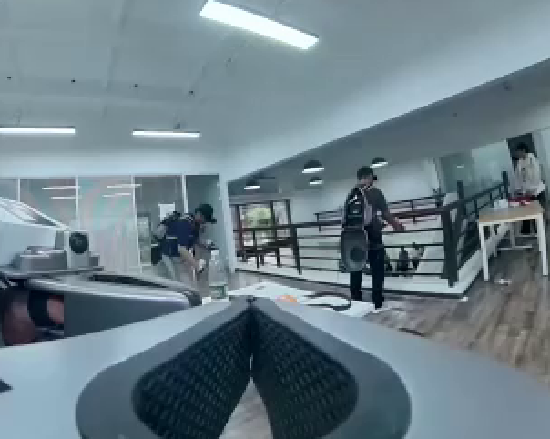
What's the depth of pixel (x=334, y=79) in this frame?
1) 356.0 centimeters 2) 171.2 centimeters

1) 356.0 centimeters

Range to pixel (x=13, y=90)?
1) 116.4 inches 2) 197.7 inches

1) 116.4 inches

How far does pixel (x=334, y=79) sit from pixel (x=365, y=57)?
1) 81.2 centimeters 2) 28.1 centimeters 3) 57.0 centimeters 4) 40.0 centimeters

3) 57.0 centimeters

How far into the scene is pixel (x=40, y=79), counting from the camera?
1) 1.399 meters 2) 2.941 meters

2) 2.941 meters

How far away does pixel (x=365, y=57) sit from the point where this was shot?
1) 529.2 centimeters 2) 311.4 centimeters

2) 311.4 centimeters

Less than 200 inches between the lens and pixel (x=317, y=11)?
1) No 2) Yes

2) Yes

